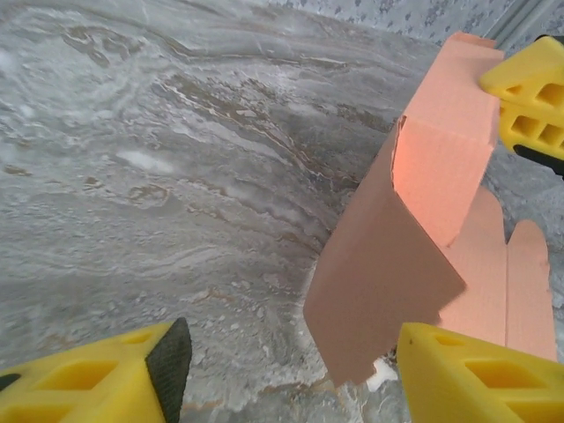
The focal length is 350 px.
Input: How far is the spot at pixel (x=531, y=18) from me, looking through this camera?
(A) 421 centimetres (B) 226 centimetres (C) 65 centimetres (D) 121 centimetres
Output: C
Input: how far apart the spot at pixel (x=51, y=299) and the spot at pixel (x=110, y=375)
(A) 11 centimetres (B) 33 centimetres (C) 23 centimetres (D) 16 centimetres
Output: A
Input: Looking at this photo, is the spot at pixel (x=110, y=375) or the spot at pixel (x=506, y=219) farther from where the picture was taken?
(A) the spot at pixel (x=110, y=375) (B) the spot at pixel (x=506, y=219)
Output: B
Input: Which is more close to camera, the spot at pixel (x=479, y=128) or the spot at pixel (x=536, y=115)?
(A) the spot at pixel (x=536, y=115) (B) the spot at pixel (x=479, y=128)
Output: B
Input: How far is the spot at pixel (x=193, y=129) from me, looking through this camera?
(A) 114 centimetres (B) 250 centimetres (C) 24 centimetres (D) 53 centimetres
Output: C
